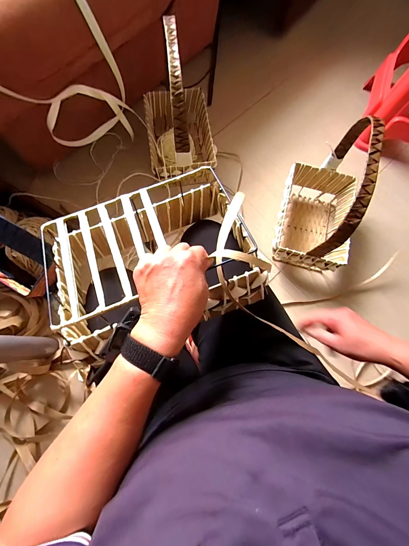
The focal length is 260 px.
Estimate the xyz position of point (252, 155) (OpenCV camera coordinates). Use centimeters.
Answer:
(21.1, -51.7, 114.0)

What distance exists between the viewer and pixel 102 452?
9.22 inches

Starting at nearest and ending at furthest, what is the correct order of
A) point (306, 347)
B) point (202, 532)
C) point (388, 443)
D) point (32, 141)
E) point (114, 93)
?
1. point (202, 532)
2. point (388, 443)
3. point (306, 347)
4. point (114, 93)
5. point (32, 141)

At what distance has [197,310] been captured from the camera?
0.905ft

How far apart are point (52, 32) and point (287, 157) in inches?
34.49

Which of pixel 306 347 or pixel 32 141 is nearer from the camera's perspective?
pixel 306 347

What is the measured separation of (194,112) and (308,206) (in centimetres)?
61.6

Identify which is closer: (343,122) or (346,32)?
(343,122)

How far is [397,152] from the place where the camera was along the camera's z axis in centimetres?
116.7

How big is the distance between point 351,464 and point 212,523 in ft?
0.37

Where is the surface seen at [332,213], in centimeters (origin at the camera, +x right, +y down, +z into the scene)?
(51.4, -23.8, 103.4)

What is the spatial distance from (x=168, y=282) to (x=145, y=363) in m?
0.08

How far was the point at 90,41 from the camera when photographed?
68.0 centimetres

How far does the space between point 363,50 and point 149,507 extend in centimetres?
179.4

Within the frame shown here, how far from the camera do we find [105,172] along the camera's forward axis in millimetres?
1049

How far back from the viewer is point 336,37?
50.66 inches

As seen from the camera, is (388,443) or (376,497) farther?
(388,443)

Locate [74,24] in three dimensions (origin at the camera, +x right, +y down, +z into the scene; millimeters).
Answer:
(-322, -616, 642)

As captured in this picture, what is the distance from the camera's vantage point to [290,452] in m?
0.21

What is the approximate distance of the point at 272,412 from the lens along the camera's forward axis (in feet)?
0.79

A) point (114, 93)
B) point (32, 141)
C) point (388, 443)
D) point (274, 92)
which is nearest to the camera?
point (388, 443)

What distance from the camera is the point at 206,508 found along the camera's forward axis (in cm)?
18.5

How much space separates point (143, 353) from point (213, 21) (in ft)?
5.09
